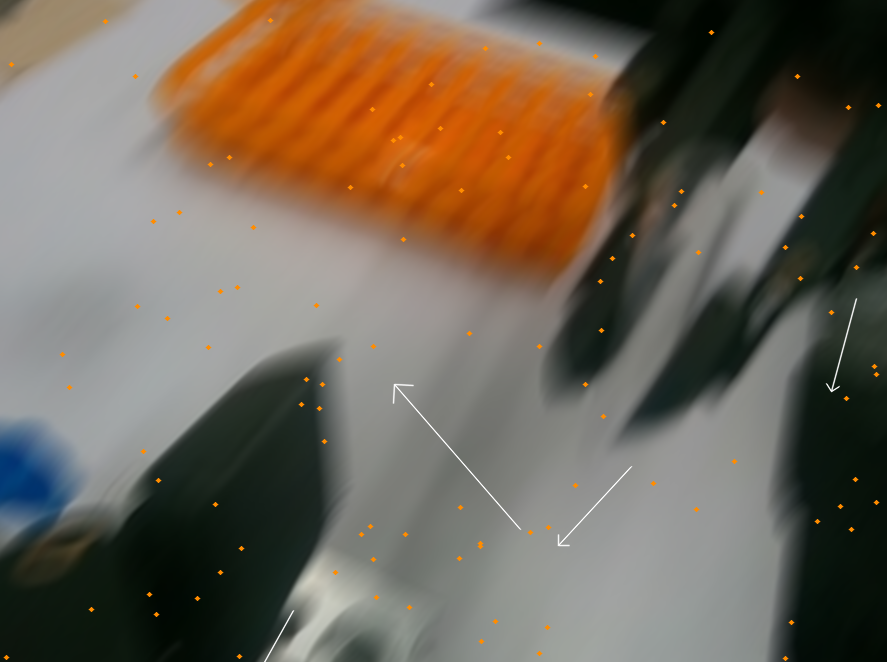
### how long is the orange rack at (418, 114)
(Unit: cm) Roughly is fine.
~24 centimeters.

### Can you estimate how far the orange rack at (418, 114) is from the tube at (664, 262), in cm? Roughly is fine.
~27 centimeters.

